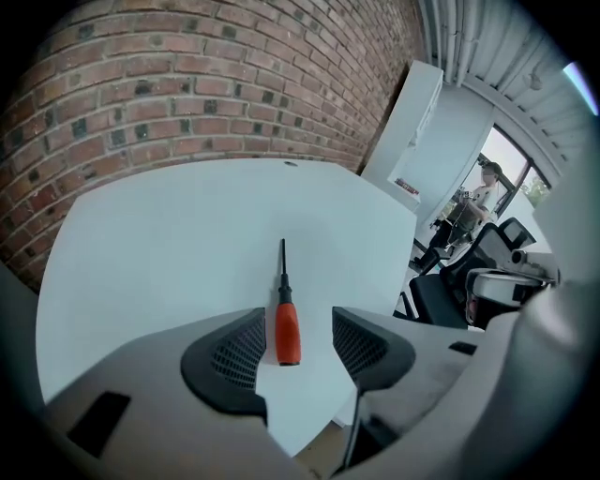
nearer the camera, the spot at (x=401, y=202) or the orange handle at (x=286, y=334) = orange handle at (x=286, y=334)
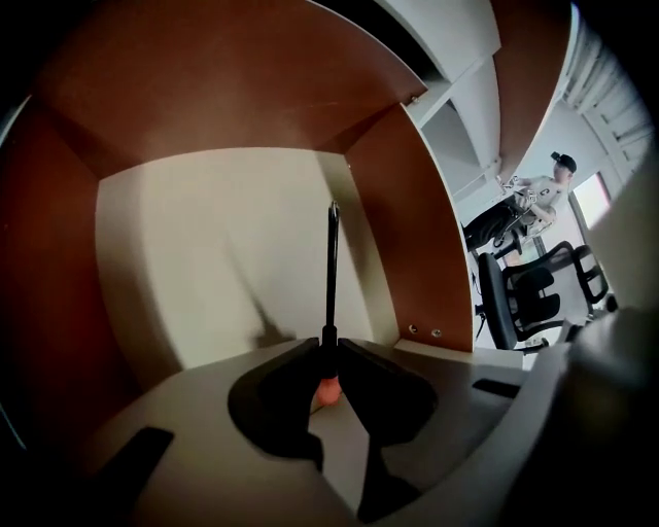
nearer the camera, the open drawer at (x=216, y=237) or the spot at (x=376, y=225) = open drawer at (x=216, y=237)
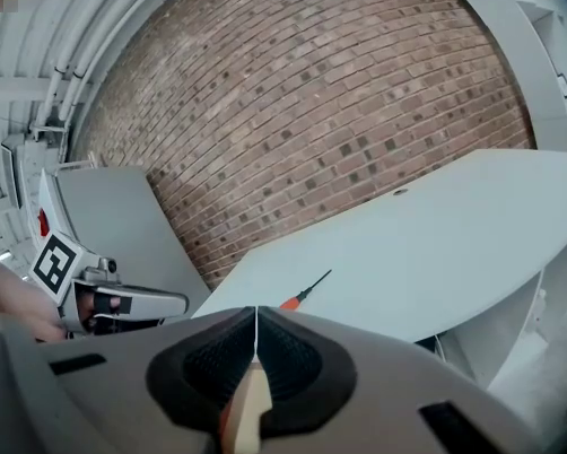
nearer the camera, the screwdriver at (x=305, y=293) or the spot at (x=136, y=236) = screwdriver at (x=305, y=293)
